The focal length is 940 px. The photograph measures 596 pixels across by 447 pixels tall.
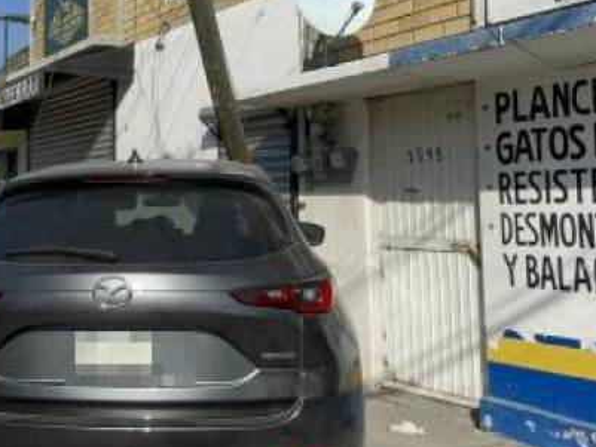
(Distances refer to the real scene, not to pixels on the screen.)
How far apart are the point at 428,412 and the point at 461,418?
0.25m

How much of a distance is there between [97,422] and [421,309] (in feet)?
15.1

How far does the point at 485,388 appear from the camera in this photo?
6604 mm

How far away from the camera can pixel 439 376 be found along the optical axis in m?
7.29

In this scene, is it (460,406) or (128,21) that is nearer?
(460,406)

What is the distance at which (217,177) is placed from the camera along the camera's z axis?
362 cm

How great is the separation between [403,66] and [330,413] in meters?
3.42

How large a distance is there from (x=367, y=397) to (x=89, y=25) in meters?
7.28

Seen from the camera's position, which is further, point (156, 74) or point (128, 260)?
point (156, 74)

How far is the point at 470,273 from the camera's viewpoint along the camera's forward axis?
694 cm

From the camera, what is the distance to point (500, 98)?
6539 millimetres

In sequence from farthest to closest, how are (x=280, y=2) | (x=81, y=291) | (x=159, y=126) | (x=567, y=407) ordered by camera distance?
(x=159, y=126) → (x=280, y=2) → (x=567, y=407) → (x=81, y=291)

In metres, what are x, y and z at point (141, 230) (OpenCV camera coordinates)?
(-0.57, 0.03, 3.37)

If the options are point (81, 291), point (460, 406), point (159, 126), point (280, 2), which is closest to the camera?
point (81, 291)

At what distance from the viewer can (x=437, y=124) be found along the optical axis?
23.6 feet

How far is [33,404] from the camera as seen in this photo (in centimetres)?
312

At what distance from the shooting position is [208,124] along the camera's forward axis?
30.3 feet

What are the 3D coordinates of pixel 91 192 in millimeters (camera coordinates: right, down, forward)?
(-799, -118, 3566)

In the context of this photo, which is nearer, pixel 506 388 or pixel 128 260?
pixel 128 260

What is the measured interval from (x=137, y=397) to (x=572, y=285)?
11.8ft

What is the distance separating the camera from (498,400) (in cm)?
637

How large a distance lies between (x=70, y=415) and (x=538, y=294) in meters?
3.80

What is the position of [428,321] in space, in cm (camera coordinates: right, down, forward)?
(92, 71, 735)
